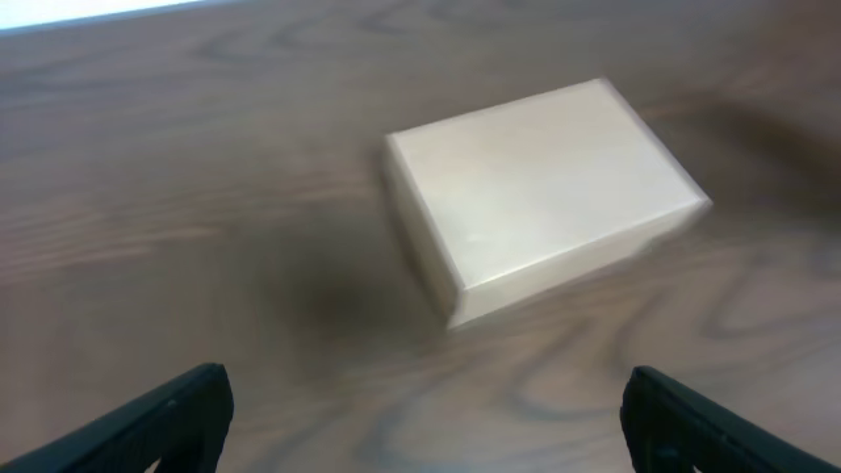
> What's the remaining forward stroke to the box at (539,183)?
Roughly 22.0 cm.
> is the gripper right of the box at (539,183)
No.
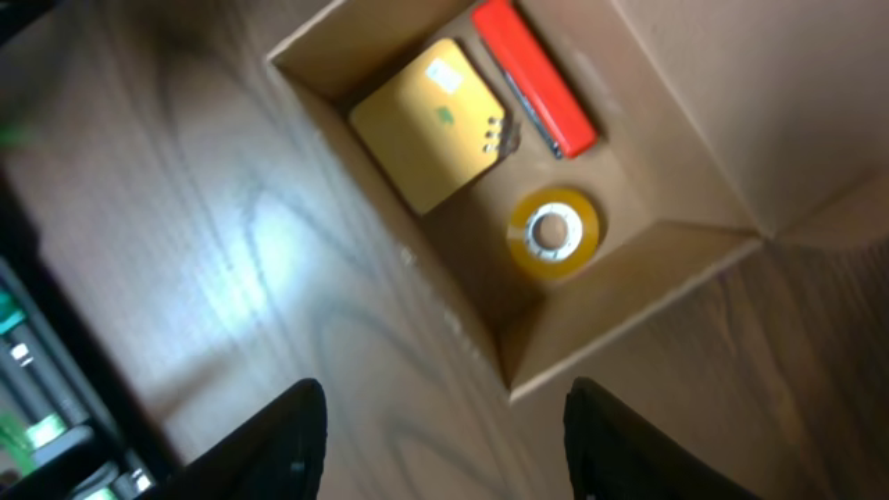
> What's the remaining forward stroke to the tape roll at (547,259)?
Roughly 18.0 cm.
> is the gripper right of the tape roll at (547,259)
No.
